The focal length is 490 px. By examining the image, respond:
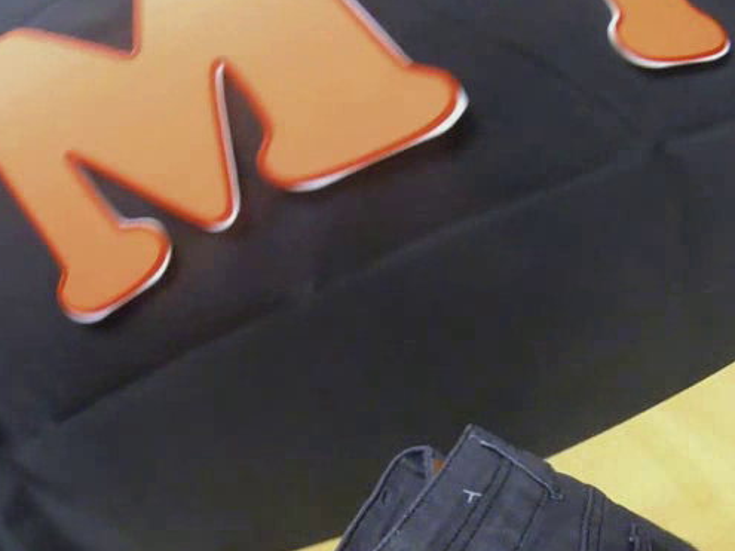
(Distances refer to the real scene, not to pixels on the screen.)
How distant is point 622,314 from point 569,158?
0.17 metres

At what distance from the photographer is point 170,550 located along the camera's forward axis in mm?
446

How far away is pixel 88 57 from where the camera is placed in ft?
0.89

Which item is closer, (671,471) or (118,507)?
(671,471)

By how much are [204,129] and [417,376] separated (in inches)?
10.94

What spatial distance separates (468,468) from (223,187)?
0.26m

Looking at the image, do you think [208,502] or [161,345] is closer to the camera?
[161,345]

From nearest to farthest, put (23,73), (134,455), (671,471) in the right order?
(23,73) < (671,471) < (134,455)

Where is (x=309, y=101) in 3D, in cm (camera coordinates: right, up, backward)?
(-3.5, 13.8, -30.5)

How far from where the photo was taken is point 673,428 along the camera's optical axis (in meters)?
0.39

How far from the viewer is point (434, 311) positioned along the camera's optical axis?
1.222ft

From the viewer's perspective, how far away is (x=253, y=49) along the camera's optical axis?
28.8cm

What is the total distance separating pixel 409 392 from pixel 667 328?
28.0 cm

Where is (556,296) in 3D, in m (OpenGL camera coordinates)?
(0.161, -0.013, -0.382)

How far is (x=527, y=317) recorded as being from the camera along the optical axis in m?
0.39

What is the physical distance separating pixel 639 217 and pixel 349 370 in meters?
0.30

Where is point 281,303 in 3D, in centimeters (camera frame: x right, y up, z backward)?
(-6.5, -2.4, -35.5)

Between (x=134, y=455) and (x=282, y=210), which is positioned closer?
(x=282, y=210)

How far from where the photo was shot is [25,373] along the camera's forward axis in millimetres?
352

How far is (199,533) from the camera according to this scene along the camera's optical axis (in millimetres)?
438

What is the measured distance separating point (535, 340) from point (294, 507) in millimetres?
310

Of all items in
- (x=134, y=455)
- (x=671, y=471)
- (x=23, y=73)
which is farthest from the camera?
(x=134, y=455)

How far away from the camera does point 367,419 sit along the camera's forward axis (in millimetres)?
401
